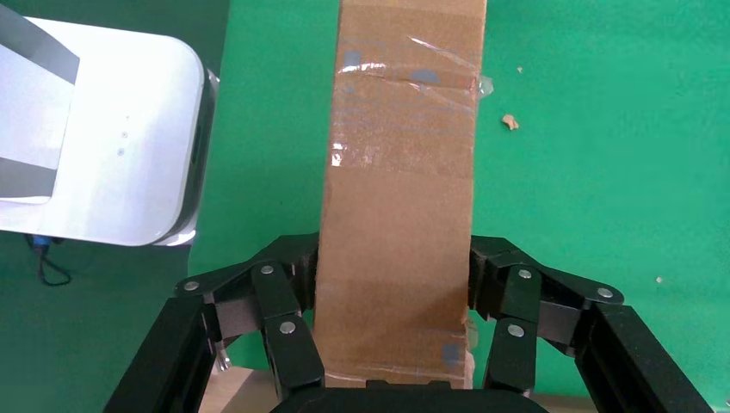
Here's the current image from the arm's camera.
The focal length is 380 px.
Camera distance of the spot at pixel (x=411, y=226)? Use a full sentence. The spot at pixel (x=411, y=226) lies at roughly 12.4 centimeters from the camera.
How far does the spot at pixel (x=648, y=246) lie from the point of view of this shot? Use a full sentence. Seen from the camera, the spot at pixel (x=648, y=246) lies at a depth of 35.9 centimeters.
Say which is more distant from the camera: the spot at pixel (x=702, y=46) or the spot at pixel (x=450, y=144). Use a full sentence. Checking the spot at pixel (x=702, y=46) against the spot at pixel (x=450, y=144), the farther from the camera turns out to be the spot at pixel (x=702, y=46).
Which of these two is further from the camera: the spot at pixel (x=315, y=43), the spot at pixel (x=372, y=27)? Use a full sentence. Of the spot at pixel (x=315, y=43) and the spot at pixel (x=372, y=27), the one sitting further away is the spot at pixel (x=315, y=43).
